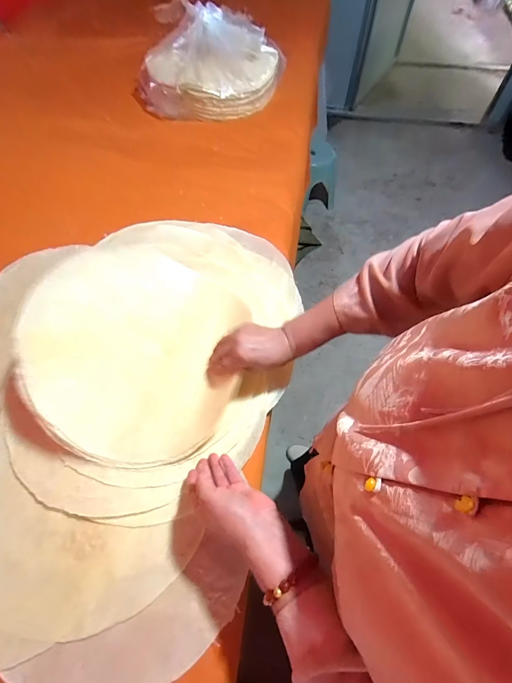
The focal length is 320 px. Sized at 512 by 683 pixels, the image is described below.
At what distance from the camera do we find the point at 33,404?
1.495 feet

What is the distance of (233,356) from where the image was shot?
1.580 ft

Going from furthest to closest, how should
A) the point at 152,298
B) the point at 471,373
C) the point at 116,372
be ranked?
1. the point at 152,298
2. the point at 116,372
3. the point at 471,373

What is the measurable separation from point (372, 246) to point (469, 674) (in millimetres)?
2031

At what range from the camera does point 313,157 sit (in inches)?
78.45

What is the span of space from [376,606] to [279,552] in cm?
12.4

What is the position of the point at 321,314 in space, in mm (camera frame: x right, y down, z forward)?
(94, -34, 473)

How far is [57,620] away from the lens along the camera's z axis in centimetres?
37.0

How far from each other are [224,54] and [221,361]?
1009 mm

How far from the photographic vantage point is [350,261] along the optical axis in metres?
1.863

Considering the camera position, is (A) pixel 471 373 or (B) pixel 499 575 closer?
(B) pixel 499 575

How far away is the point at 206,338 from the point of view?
60.2 cm

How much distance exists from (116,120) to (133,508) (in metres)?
1.127

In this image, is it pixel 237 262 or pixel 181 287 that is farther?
pixel 237 262

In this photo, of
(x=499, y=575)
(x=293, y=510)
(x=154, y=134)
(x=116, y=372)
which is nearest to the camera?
(x=499, y=575)

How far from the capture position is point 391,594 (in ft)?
0.646

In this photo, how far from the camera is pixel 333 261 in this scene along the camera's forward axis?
6.094 feet

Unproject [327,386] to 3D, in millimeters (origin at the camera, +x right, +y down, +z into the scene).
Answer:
(312, 208, 1402)

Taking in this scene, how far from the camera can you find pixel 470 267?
31.3cm

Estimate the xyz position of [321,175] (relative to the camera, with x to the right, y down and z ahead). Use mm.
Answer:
(391, -968, 2080)

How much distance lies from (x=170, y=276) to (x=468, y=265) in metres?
0.482

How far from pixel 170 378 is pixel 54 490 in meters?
0.239

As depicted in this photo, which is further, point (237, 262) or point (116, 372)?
point (237, 262)
